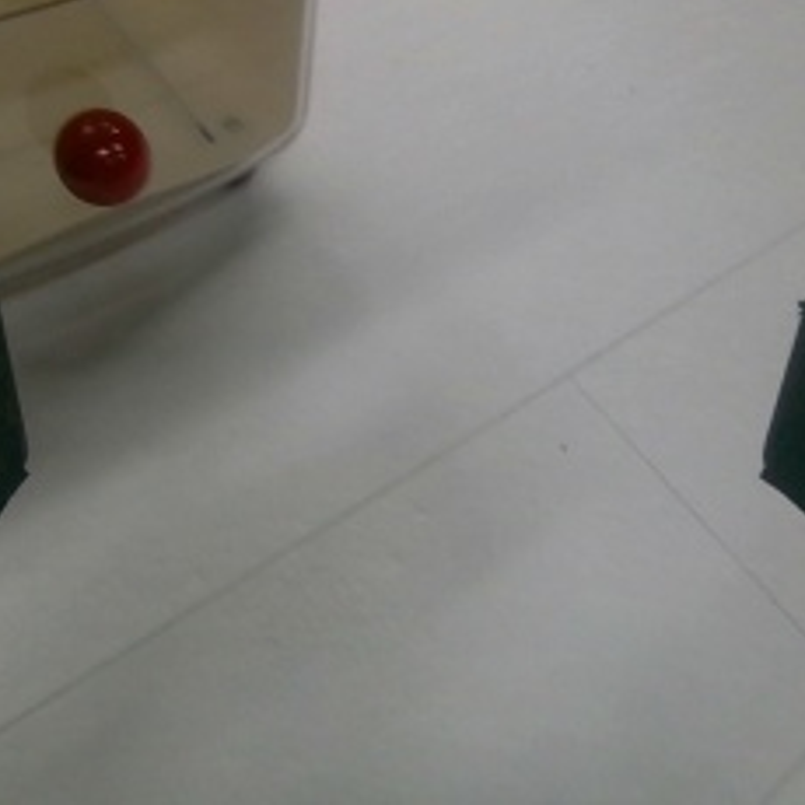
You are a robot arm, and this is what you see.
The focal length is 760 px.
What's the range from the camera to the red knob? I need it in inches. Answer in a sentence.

The red knob is at a depth of 5 inches.

